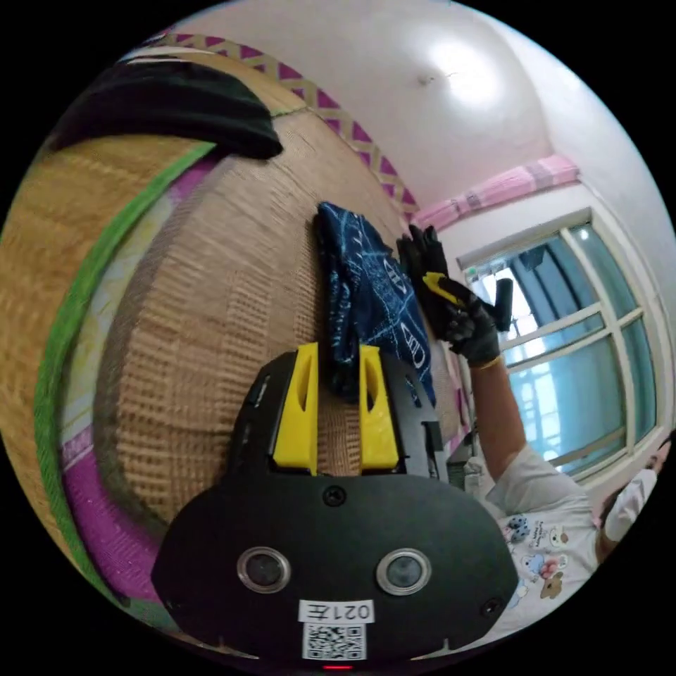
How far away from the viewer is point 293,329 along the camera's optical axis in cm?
20.7

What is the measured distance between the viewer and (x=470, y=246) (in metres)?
1.507

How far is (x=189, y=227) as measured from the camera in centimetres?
12.7

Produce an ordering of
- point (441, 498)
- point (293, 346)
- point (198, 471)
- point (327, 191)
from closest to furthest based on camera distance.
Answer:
1. point (441, 498)
2. point (198, 471)
3. point (293, 346)
4. point (327, 191)

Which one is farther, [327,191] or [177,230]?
[327,191]

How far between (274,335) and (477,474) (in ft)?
5.106

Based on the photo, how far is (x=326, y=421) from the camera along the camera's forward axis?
7.93 inches

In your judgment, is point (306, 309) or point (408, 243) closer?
point (306, 309)

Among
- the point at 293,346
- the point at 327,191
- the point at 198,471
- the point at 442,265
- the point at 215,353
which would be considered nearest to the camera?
the point at 198,471

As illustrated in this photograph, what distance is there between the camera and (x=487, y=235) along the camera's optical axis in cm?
140.1

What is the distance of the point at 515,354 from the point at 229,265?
1.873 metres

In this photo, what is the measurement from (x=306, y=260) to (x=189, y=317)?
0.182 metres

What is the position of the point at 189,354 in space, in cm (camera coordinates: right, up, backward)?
(-10.5, -0.7, -11.4)

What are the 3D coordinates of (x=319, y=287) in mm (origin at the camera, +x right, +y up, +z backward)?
(-29, 77, -265)

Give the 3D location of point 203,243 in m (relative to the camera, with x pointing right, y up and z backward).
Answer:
(-0.122, 0.089, -0.139)

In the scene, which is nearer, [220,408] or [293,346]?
[220,408]

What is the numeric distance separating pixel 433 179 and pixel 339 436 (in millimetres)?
2350

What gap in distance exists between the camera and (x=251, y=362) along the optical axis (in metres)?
0.156

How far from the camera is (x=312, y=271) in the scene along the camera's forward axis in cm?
26.2

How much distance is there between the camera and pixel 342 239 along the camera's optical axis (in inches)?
10.19

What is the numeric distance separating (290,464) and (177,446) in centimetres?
9.0

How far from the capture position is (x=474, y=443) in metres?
1.093

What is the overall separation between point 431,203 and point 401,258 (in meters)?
1.729
